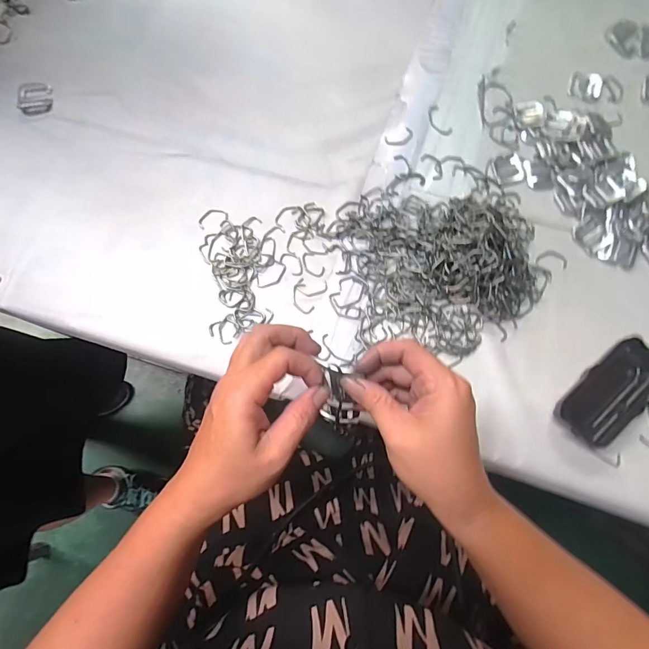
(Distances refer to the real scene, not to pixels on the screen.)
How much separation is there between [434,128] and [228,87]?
0.26 metres

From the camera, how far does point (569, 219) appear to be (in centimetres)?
44.1

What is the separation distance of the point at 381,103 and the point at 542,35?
23.3 cm

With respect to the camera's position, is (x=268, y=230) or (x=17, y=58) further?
(x=17, y=58)

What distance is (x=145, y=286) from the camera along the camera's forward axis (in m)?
0.44

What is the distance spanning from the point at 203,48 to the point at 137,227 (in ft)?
0.88

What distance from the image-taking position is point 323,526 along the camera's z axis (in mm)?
414

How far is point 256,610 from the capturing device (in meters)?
0.29

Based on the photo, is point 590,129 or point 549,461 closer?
point 549,461

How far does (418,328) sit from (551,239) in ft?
0.59

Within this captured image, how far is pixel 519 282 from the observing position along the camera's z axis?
0.41m

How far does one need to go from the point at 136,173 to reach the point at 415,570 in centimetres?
50.2

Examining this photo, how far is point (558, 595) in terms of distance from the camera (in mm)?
249

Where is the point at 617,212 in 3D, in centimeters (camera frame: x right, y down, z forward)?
(31.2, -11.9, 43.5)

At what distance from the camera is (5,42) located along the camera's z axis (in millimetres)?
548

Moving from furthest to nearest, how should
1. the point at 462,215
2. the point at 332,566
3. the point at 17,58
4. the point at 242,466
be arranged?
the point at 17,58
the point at 462,215
the point at 332,566
the point at 242,466

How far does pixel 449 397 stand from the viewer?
25.0cm

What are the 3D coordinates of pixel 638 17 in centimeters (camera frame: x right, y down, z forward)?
(39.2, -38.3, 50.9)

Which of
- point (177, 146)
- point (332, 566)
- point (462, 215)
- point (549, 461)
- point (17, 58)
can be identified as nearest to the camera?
point (332, 566)

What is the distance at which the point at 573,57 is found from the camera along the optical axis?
0.51 meters

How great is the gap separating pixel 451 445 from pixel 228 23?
0.60 meters

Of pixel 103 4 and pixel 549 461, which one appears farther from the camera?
pixel 103 4

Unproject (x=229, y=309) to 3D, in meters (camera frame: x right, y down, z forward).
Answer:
(-0.099, -0.015, 0.426)
